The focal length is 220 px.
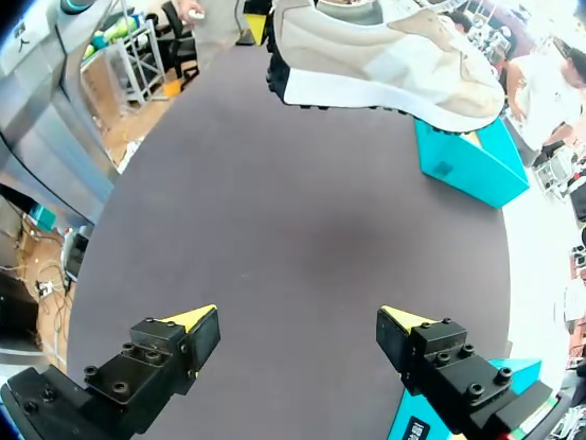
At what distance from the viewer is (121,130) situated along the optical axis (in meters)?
1.389

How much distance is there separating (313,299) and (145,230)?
12.21 inches

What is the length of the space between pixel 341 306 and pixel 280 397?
172mm

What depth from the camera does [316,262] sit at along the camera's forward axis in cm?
34.2

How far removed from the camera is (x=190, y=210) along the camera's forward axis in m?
0.358

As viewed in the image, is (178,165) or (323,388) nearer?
(323,388)

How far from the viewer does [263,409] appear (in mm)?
241

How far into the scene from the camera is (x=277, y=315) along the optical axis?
12.00 inches

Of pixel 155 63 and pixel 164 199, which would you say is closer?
pixel 164 199

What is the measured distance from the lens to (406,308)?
321 millimetres

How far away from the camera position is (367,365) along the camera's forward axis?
11.04 inches

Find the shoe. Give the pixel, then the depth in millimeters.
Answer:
(379, 48), 127 millimeters

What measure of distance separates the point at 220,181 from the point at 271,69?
24.5 cm

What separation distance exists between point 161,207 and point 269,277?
9.19 inches

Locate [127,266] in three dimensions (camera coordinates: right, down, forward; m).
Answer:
(-0.290, 0.078, 0.306)

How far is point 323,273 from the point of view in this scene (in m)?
0.336

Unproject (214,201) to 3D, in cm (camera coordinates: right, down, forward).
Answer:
(-13.5, -3.2, 36.8)

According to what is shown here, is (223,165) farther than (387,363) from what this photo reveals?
Yes
